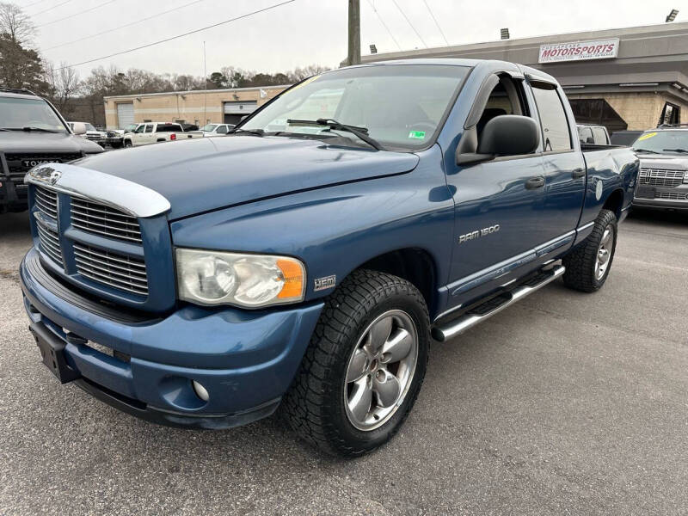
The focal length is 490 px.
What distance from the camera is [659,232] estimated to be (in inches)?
330

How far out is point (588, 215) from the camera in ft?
13.8

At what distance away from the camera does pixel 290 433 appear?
7.89 feet

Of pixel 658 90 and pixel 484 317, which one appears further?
pixel 658 90

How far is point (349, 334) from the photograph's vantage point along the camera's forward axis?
193 centimetres

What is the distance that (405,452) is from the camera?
230 cm

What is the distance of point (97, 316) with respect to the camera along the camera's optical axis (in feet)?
6.10

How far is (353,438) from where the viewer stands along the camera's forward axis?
2.11 meters

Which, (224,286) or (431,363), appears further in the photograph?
(431,363)

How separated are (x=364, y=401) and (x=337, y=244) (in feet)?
2.57

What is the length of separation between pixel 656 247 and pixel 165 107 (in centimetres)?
5375

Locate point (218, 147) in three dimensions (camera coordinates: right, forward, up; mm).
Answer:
(-625, 2445, 552)

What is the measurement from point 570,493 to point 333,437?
105 cm

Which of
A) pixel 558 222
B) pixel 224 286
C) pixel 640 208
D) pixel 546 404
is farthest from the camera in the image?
pixel 640 208

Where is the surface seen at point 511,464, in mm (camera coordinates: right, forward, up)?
(772, 2260, -955)

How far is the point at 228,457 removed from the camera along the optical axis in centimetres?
223

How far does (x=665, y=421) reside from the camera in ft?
8.77

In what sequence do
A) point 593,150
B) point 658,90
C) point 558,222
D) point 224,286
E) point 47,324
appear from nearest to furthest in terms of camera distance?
point 224,286 → point 47,324 → point 558,222 → point 593,150 → point 658,90

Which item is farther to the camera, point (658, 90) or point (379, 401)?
point (658, 90)

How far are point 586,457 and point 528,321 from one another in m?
1.84

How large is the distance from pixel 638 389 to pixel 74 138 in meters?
7.13

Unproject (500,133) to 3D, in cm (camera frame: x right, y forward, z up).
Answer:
(80, 251, 64)

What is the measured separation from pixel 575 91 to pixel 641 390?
23394 millimetres
